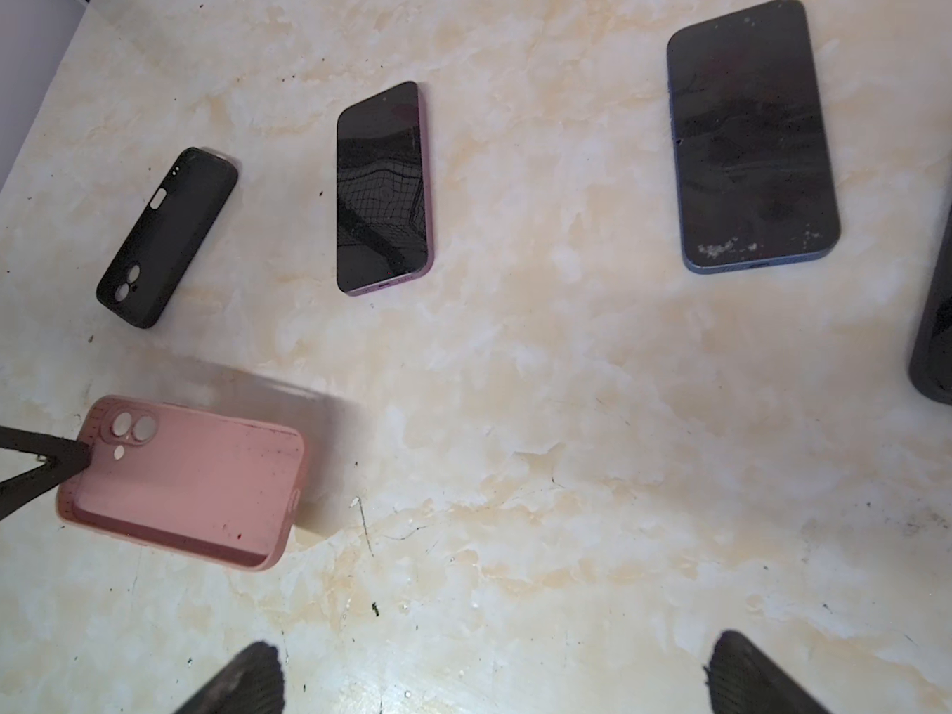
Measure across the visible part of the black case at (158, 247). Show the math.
Actual size ≈ 15.3 cm
Edges: (119, 316), (212, 154)
Size in the image = √((212 - 119)² + (316 - 154)²) = 187 px
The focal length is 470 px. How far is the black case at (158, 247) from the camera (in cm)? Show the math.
Depth = focal length × actual size / size in the image = 470 × 15.3 / 187 = 38.5 cm
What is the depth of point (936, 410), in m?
0.202
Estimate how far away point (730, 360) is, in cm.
23.4
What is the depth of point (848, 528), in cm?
20.1
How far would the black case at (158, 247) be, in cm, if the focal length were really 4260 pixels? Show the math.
Depth = focal length × actual size / size in the image = 4260 × 15.3 / 187 = 348.5 cm
